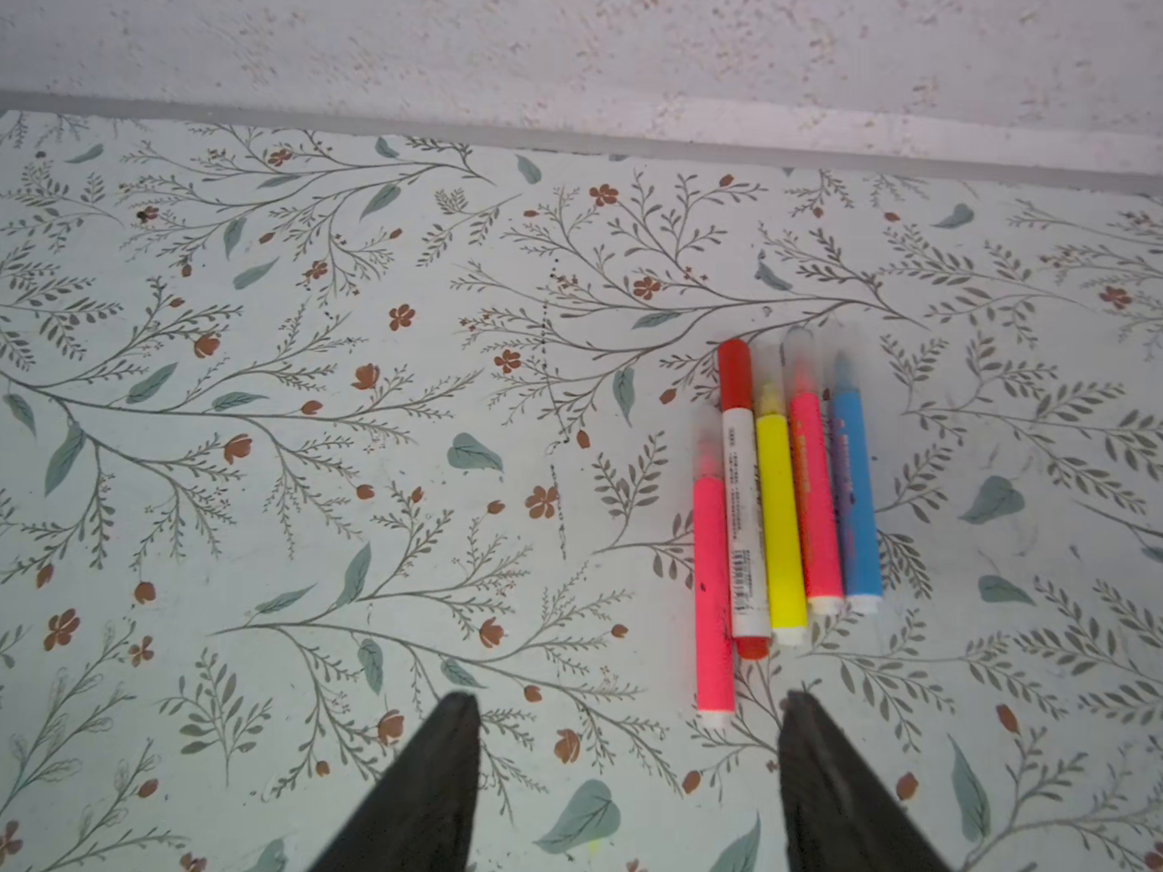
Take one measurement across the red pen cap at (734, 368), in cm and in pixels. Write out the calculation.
Actual size ≈ 3.6 cm
Endpoints: (733, 338), (737, 408)
Size in the image = sqrt((737 - 733)^2 + (408 - 338)^2) = 70 px
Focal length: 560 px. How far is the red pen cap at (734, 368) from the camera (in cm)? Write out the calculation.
Depth = focal length * actual size / size in the image = 560 * 3.6 / 70 = 28.8 cm
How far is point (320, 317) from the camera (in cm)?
33.9
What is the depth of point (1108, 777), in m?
0.220
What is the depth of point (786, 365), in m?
0.299
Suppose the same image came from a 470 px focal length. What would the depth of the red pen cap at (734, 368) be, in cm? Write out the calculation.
Depth = focal length * actual size / size in the image = 470 * 3.6 / 70 = 24.2 cm
